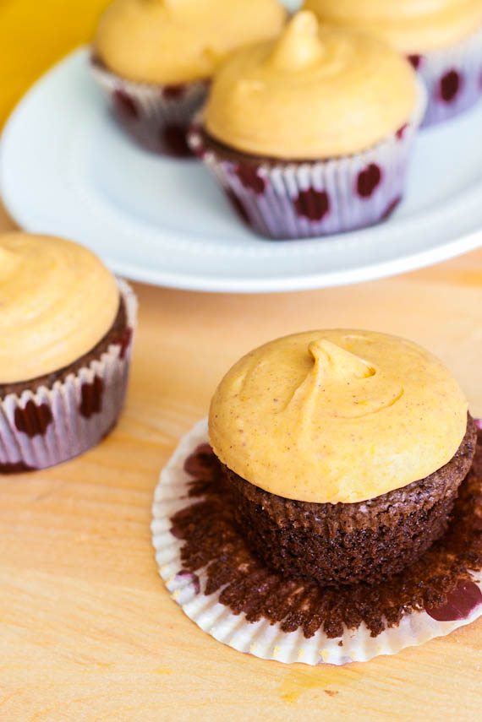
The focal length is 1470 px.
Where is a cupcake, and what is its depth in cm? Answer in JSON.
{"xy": [341, 453], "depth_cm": 35.8}
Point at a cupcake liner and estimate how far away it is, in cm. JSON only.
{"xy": [313, 184], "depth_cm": 48.5}
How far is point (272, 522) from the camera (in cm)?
37.3
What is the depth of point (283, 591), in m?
0.38
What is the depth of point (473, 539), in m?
0.38
